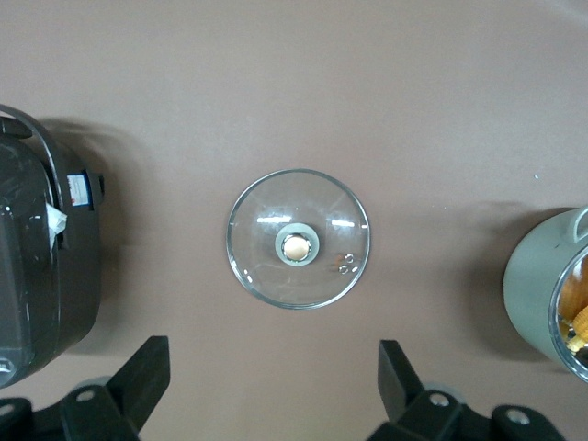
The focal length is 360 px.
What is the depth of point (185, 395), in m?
0.652
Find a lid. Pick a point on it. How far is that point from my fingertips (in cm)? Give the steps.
Where the fingertips would meet: pixel (274, 359), depth ≈ 16.4 cm
Lid: pixel (299, 229), depth ≈ 56.2 cm
Forward = object depth - fingertip depth = 56.2 - 16.4 = 39.8 cm
Right of the fingertips ≈ 1.4 cm
Down from the fingertips ≈ -5.5 cm
Total distance = √(forward² + right² + down²) = √(39.8² + 1.4² + (-5.5)²) = 40.2 cm
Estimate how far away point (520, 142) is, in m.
0.561
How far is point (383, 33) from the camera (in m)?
0.551
